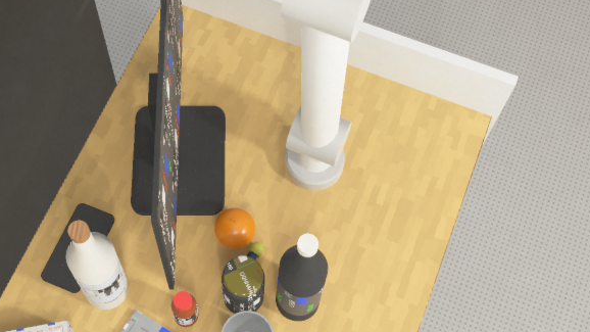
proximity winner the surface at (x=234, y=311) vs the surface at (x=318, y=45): the surface at (x=318, y=45)
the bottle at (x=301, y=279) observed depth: 1.40 metres
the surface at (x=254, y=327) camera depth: 1.55 metres
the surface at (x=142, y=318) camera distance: 1.57 metres
